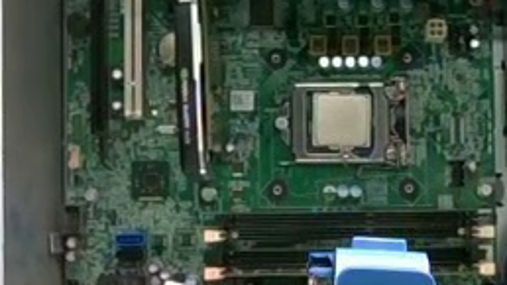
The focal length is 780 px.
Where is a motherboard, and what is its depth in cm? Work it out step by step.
Pixel: (280, 89)
Opposite edges: (68, 113), (494, 109)
Span in pixels = √((494 - 68)² + (113 - 109)²) = 426 px
Actual span ≈ 24.2 cm
Distance = focal length · actual span / span in pixels = 780 · 24.2 / 426 = 44.3 cm
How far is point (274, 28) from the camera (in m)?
0.441
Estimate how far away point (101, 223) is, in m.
0.436
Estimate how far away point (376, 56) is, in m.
0.439
